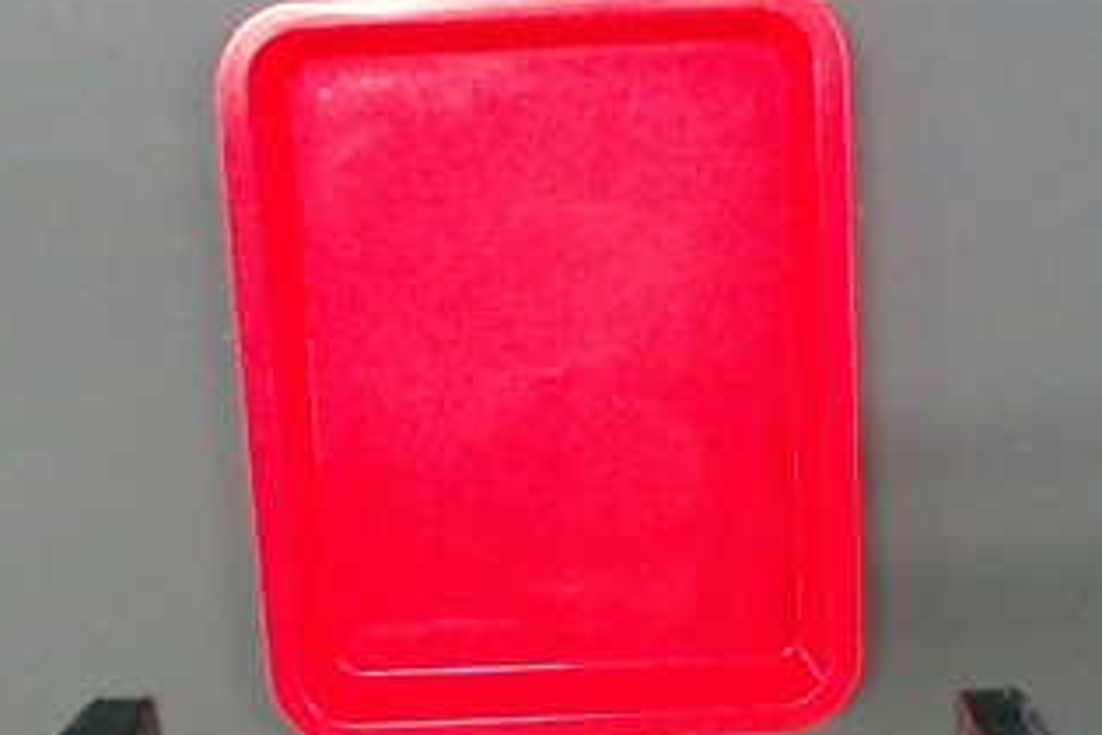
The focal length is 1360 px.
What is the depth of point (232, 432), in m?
0.62
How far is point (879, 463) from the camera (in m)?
0.62
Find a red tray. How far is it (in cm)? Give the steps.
Position in the image: (544, 222)
Endpoints: (241, 383), (856, 350)
Apparent size = √((856 − 241)² + (383 − 350)²) = 616 px
Real size ≈ 26.9 cm
Distance from the camera = focal length × real size / apparent size = 1360 × 26.9 / 616 = 59.4 cm
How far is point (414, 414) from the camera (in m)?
0.61
